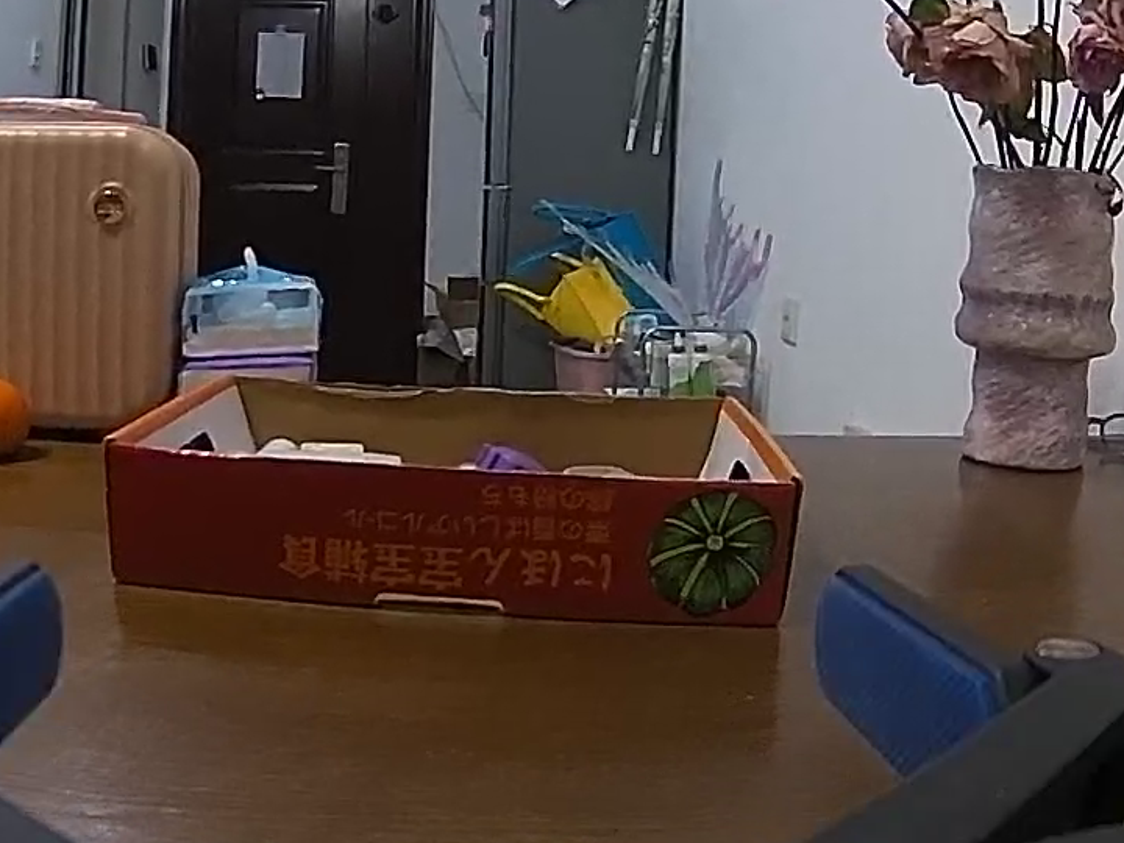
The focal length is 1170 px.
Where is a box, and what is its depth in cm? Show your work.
Position in the image: (693, 537)
Endpoints: (106, 485), (796, 516)
Apparent size = √((796 − 106)² + (516 − 485)²) = 691 px
Actual size ≈ 32.6 cm
Distance from the camera = focal length × actual size / apparent size = 1170 × 32.6 / 691 = 55.2 cm
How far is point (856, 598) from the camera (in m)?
0.128
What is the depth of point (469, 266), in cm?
519.7
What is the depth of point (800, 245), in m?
2.193
